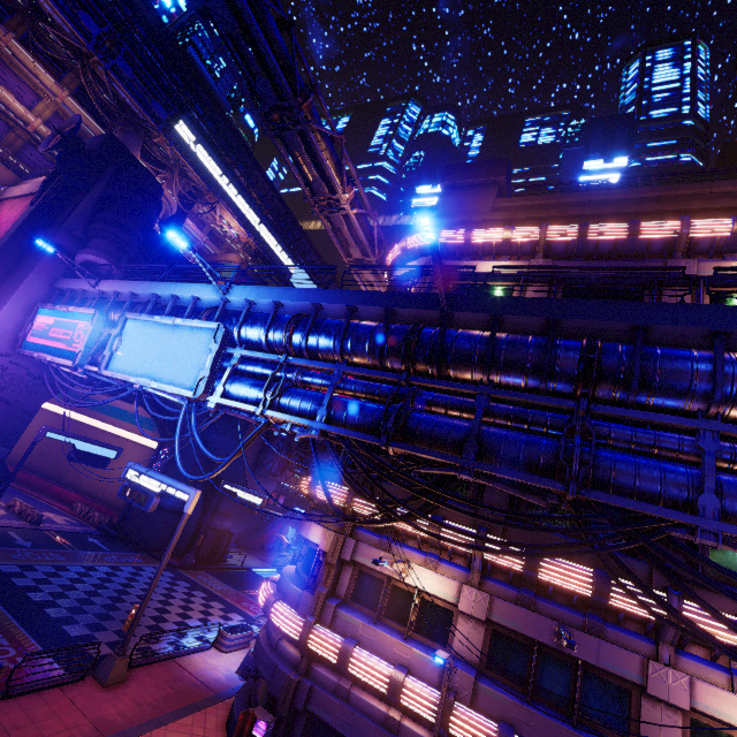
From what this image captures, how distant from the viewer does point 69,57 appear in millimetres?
38500

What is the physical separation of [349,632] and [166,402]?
27366 millimetres

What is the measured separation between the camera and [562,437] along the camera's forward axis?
9.99 metres

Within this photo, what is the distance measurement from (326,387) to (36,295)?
2169cm

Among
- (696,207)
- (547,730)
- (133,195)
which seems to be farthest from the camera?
(133,195)

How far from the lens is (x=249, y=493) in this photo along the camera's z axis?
105 feet

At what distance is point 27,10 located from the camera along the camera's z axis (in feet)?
105

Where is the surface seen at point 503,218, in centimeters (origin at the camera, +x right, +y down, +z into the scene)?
(761, -845, 2072)

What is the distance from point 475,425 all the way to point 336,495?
712 cm

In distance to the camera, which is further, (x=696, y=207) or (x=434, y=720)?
(x=696, y=207)

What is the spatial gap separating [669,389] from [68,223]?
109ft

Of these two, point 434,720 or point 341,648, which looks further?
point 341,648

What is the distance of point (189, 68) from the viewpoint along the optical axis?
41.6 meters

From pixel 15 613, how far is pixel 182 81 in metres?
51.0

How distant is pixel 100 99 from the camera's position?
138 ft

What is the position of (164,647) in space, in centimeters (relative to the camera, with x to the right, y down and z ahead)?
(-916, 1252, 1652)

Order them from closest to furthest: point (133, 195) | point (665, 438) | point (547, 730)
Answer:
point (665, 438), point (547, 730), point (133, 195)

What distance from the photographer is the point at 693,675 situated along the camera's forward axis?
31.9 ft

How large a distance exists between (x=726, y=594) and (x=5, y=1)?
62.8 meters

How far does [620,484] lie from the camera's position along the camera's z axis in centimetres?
875

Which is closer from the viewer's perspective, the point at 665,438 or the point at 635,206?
the point at 665,438

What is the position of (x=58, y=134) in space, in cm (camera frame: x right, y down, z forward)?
(-2241, -1692, 2661)

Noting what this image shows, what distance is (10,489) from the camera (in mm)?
35500
